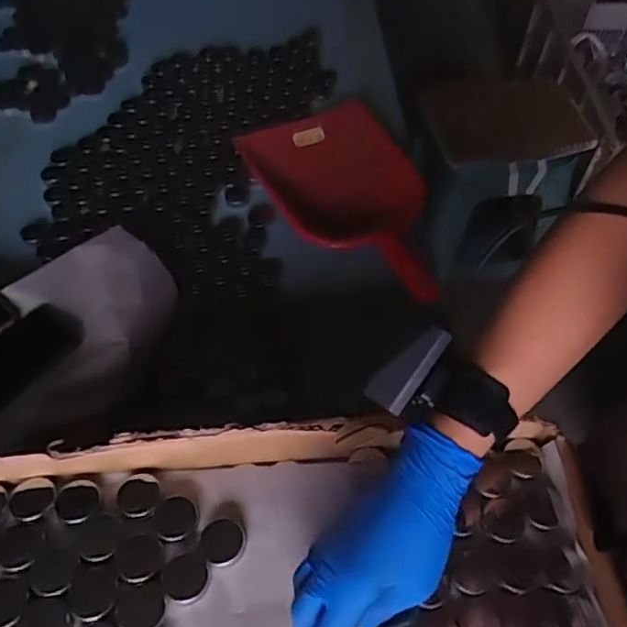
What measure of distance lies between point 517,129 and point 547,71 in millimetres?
186

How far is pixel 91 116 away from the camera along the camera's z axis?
3.457 feet

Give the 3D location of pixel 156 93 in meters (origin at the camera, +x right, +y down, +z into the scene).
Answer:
(-0.274, -0.384, 1.064)

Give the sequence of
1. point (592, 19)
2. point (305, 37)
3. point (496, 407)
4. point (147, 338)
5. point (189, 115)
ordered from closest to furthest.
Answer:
1. point (496, 407)
2. point (147, 338)
3. point (189, 115)
4. point (305, 37)
5. point (592, 19)

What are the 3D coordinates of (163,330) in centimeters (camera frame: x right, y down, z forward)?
(-17.6, 1.9, 73.8)

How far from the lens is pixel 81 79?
1210 mm

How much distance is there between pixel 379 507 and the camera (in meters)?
0.411

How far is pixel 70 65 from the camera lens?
118.4 cm

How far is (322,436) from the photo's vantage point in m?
0.500

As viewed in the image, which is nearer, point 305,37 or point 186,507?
point 186,507

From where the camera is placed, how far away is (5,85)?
1.154 metres

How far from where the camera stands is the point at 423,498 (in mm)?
394

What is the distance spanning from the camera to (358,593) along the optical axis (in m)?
0.390

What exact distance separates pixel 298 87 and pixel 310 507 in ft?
2.570

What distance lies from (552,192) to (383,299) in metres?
0.784

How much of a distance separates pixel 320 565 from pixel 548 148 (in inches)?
62.00

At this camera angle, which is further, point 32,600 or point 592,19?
point 592,19

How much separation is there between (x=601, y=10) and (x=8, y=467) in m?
2.162

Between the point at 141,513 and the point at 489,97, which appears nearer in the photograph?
the point at 141,513

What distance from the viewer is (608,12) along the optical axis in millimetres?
1915

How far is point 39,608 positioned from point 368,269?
533 mm

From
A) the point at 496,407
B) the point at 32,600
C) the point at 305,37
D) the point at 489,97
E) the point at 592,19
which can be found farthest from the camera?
the point at 592,19

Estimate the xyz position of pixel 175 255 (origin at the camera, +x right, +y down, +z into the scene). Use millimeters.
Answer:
(-185, -79, 832)
